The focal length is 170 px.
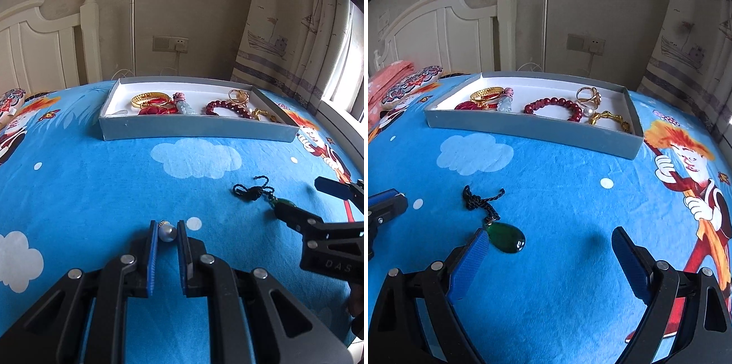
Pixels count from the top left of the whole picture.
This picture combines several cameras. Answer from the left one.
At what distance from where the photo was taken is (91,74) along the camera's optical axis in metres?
0.635

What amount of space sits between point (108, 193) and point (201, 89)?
28.9 cm

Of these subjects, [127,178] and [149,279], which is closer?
[149,279]

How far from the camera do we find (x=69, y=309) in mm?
39

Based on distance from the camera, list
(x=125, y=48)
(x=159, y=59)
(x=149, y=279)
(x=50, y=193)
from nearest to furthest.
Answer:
(x=149, y=279), (x=50, y=193), (x=125, y=48), (x=159, y=59)

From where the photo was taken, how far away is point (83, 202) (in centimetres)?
13.6

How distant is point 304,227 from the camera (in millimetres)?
111

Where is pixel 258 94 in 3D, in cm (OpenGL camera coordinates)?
(17.0, 18.9, -31.6)

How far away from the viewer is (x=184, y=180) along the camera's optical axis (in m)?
0.165

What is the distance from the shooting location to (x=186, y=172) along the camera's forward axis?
0.567ft

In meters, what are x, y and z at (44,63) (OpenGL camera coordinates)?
(-0.685, 0.618, -0.503)

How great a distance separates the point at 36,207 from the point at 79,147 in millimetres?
91

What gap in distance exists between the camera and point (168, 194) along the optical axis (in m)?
0.153

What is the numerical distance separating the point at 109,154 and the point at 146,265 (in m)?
0.142

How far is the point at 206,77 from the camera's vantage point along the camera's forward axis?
0.819 meters

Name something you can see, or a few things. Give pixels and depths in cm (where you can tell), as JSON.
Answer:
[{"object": "grey pearl earring", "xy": [167, 233], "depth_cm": 11.9}, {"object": "cord", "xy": [252, 192]}, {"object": "white headboard", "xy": [28, 53]}, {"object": "grey jewelry box", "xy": [196, 130], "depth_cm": 20.4}, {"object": "curtain", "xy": [294, 42]}]

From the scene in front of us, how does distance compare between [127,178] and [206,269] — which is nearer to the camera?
[206,269]

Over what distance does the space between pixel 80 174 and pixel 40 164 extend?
2.71 inches
